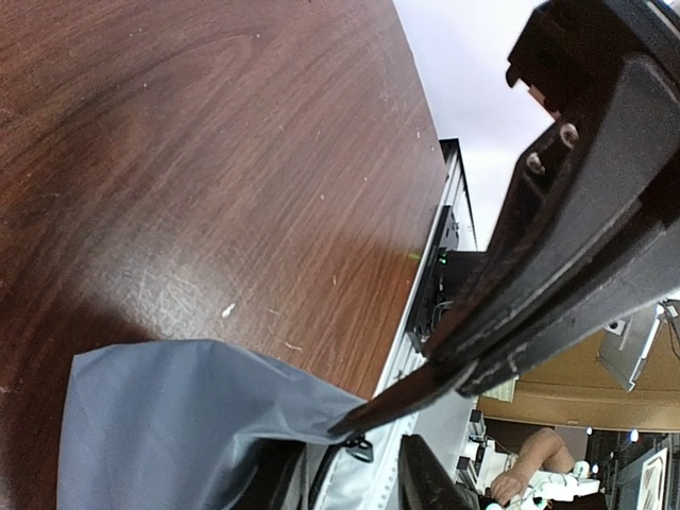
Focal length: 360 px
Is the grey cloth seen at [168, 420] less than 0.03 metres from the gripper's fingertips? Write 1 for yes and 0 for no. 0
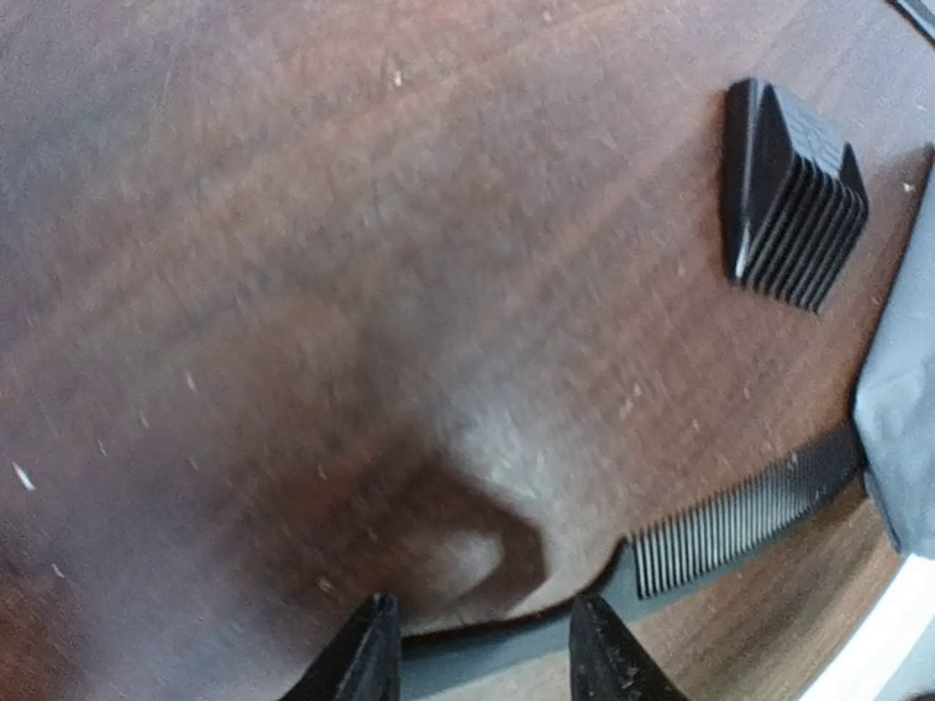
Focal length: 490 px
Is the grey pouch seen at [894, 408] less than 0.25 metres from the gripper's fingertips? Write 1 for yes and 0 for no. 1
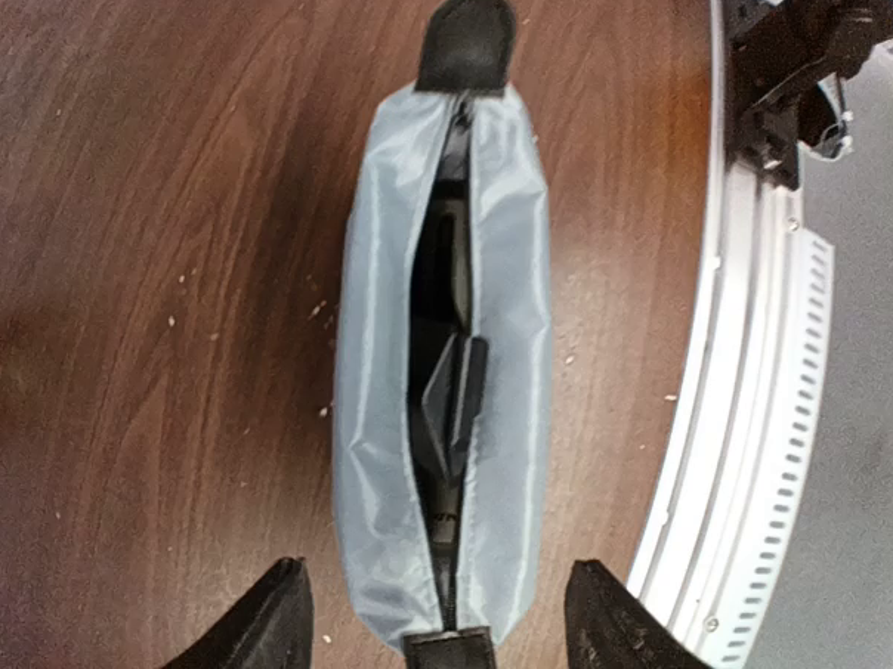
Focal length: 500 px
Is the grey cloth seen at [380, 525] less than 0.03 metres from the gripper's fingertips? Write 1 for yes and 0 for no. 0
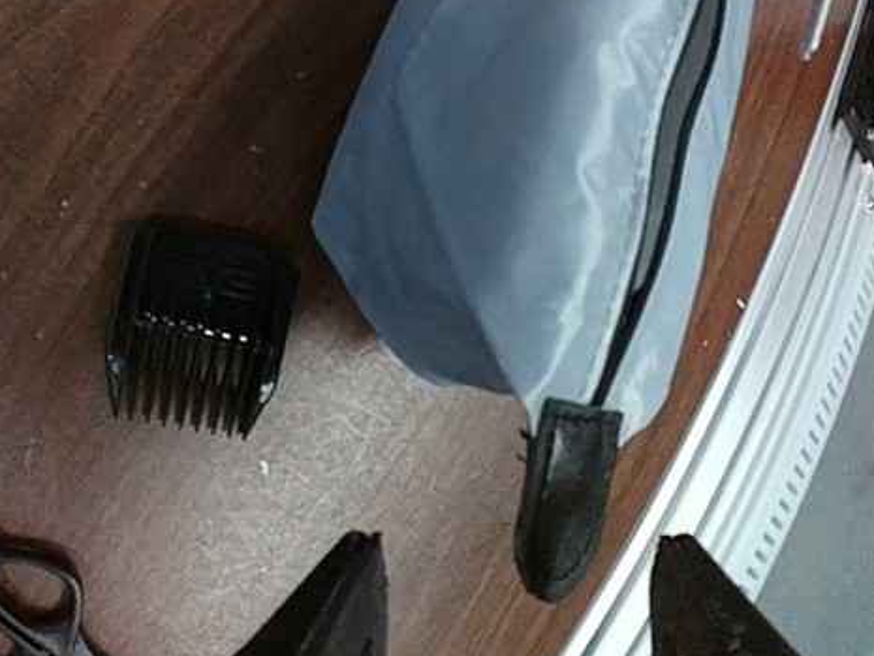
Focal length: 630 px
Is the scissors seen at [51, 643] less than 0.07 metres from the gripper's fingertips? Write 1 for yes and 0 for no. 0
